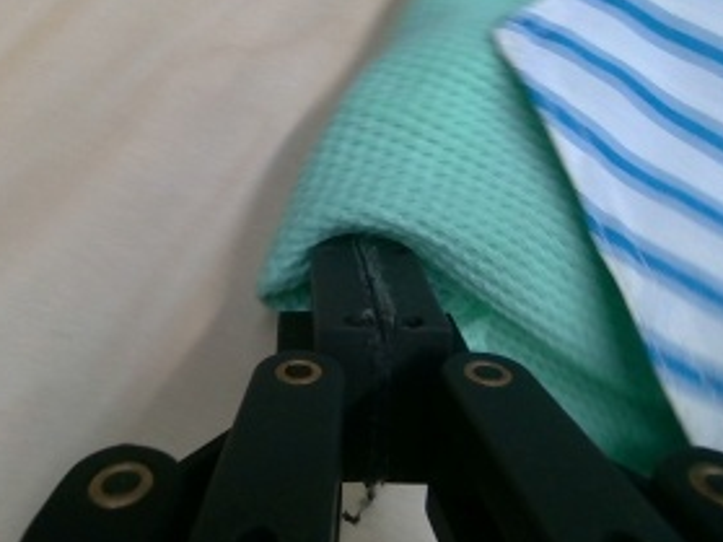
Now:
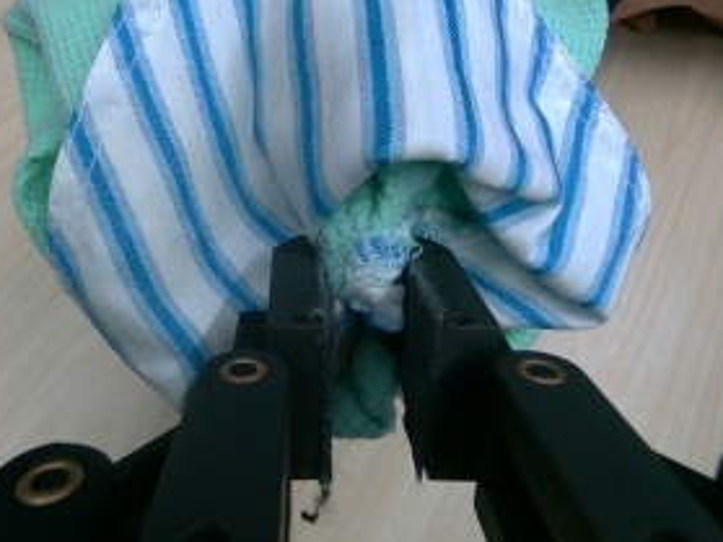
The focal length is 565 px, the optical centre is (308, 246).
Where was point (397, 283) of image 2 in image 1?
moved
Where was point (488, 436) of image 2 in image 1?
on the gripper
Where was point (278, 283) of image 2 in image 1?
on the gripper
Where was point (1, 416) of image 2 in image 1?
out of view
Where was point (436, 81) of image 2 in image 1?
out of view
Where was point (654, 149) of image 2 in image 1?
out of view
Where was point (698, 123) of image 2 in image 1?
out of view
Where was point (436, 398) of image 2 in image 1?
on the gripper
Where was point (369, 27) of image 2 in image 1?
out of view
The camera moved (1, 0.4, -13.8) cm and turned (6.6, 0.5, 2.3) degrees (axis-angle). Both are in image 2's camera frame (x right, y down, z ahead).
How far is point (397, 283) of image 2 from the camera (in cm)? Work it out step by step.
Same point in image 1: it moved, so can't triangulate
Depth ≈ 9.2 cm
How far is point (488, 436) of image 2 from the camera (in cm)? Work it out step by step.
Same point in image 1: it moves with the camera, so can't triangulate
Depth ≈ 7.6 cm
